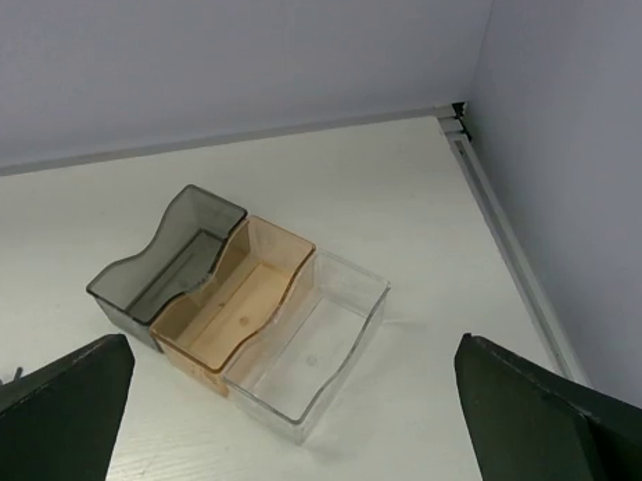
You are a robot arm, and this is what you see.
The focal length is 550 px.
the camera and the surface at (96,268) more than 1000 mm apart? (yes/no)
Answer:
No.
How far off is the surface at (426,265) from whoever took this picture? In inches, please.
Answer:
23.2 in.
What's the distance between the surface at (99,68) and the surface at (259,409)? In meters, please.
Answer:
0.427 m.
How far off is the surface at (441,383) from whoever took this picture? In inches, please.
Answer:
19.9 in.
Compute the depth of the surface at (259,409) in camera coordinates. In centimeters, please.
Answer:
44.9 cm.
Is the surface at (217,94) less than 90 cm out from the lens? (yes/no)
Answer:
Yes.
